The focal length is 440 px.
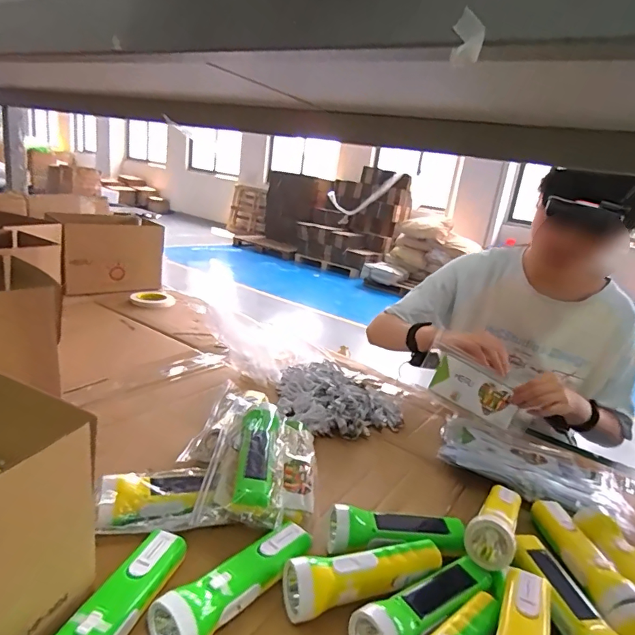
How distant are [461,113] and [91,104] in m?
0.83

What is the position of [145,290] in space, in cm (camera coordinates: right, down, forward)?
(-51.7, -8.1, 136.8)

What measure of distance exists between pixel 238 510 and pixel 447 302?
70.1cm

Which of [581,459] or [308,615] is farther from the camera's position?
[581,459]

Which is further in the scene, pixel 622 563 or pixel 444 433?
pixel 444 433

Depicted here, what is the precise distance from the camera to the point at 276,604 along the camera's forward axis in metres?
0.45

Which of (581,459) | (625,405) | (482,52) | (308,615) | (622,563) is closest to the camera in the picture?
(482,52)

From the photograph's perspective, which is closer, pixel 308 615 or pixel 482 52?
pixel 482 52

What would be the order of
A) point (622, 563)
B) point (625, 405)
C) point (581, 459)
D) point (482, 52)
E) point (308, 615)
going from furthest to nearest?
point (625, 405) → point (581, 459) → point (622, 563) → point (308, 615) → point (482, 52)

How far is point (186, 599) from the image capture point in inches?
15.56

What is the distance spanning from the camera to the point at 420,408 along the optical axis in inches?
34.79

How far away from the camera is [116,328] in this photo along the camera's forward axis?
1.12 m

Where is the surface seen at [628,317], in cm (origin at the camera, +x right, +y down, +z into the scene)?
(63.5, 0.1, 85.1)

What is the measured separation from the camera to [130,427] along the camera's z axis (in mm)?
686

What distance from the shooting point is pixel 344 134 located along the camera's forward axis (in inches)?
25.04

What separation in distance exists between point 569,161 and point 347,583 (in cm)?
50.8

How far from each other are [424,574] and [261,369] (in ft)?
1.61

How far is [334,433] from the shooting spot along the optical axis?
751 millimetres

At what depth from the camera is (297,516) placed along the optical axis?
1.736 feet

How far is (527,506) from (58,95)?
1272 mm

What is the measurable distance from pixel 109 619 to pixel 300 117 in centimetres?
63.6

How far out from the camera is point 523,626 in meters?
0.37

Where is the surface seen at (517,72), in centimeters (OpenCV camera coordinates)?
(16.0, -19.5, 33.7)
